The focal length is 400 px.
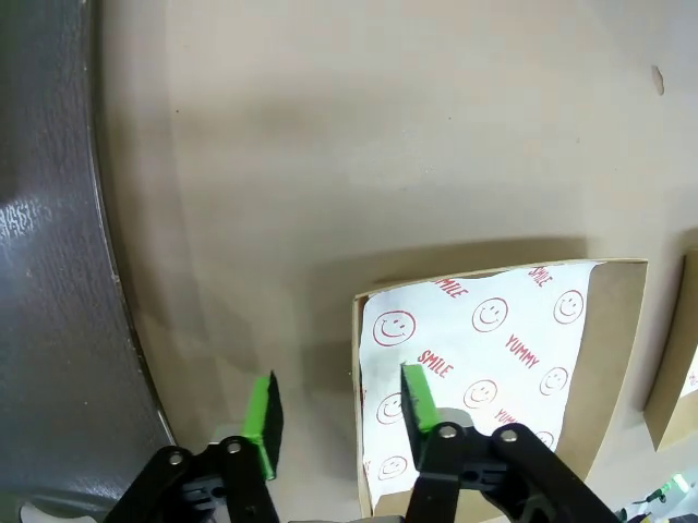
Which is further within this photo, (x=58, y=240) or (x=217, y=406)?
(x=217, y=406)

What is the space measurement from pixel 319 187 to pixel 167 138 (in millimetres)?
62

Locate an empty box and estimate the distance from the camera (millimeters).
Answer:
(613, 328), 160 millimeters

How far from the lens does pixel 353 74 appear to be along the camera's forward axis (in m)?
0.134

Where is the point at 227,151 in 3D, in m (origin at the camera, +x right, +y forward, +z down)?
(-0.045, 0.138, -0.043)

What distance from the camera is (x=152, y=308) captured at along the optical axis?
0.500ft

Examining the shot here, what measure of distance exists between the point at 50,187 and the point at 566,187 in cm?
22.2

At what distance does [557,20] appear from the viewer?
132 mm

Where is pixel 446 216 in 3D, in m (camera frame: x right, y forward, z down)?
(0.039, 0.154, -0.020)

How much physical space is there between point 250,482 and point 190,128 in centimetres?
12.0

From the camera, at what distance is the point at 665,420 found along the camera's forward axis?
18.2 centimetres

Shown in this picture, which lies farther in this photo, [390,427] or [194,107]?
[390,427]

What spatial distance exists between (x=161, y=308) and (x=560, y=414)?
0.217 metres

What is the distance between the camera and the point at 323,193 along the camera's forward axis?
0.146 metres

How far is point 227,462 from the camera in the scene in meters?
0.088

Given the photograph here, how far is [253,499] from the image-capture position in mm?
75

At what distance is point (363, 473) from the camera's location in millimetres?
173

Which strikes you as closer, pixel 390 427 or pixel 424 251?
pixel 424 251
